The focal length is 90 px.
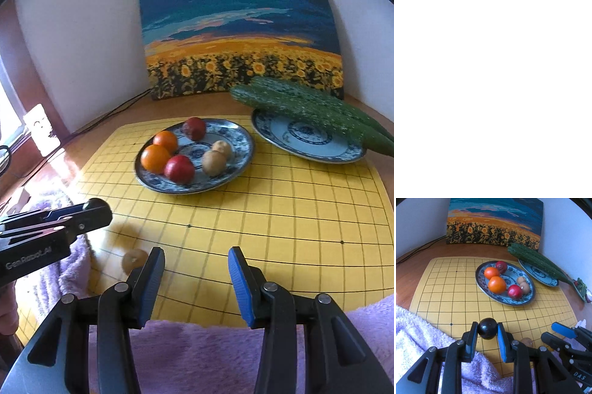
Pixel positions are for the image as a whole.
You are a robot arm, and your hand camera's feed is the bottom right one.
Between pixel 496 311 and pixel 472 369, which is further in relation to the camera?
pixel 496 311

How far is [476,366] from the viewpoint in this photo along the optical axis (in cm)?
9.4

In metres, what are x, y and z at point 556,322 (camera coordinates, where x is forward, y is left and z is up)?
(0.146, -0.124, -0.050)

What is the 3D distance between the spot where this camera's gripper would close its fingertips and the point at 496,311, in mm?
44

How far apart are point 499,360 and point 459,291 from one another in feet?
0.477

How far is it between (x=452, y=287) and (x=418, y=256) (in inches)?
9.35

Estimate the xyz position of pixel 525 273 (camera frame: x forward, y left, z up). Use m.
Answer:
(0.247, -0.090, 0.064)

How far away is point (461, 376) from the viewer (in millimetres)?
80

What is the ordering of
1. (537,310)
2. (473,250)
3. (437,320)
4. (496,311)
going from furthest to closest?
(473,250) → (537,310) → (496,311) → (437,320)

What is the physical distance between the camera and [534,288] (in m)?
0.216

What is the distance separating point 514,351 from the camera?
0.069 meters

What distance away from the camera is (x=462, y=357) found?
62 mm

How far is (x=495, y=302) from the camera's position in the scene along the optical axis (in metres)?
0.179

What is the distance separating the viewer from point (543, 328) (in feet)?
0.551

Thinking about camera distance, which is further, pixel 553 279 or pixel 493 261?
pixel 553 279

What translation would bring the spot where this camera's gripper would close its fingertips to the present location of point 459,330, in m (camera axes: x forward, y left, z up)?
(0.001, 0.042, -0.012)

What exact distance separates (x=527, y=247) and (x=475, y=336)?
34.2 centimetres

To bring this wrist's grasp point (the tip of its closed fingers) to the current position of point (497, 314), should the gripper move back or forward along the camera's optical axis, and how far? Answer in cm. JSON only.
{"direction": "forward", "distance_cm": 3.5}

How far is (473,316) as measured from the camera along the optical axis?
0.151 meters

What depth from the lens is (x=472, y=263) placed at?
9.55 inches

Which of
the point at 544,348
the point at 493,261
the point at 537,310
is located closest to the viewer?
the point at 544,348

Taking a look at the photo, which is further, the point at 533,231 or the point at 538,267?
the point at 533,231

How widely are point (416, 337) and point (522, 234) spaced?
55.0cm

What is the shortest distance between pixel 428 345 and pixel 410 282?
174 millimetres

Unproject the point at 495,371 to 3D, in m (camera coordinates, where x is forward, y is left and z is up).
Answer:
(0.094, -0.004, -0.100)

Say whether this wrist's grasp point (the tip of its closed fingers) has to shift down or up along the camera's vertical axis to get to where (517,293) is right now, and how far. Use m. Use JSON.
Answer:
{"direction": "up", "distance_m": 0.047}

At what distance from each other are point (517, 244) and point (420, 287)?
1.101ft
